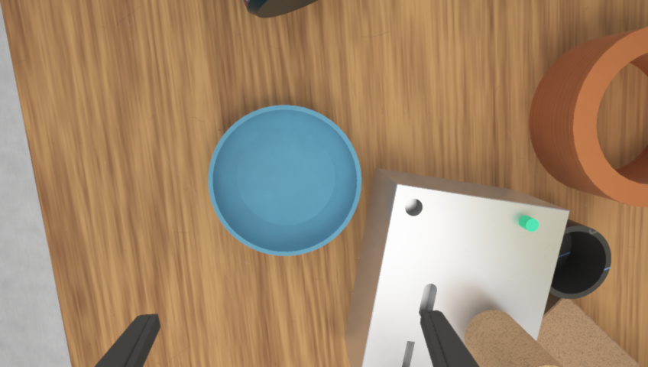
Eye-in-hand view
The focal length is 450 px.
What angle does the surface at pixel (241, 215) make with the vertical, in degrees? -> 49
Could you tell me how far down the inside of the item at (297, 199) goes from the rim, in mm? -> 19
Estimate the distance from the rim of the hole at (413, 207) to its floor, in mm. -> 12
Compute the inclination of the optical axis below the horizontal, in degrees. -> 80
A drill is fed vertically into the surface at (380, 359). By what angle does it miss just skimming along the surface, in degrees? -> 90
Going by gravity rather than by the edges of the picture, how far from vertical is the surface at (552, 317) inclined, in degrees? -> 90
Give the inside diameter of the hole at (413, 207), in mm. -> 10
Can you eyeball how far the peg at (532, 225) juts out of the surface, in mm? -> 8
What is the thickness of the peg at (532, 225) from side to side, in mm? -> 7
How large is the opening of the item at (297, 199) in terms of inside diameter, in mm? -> 87
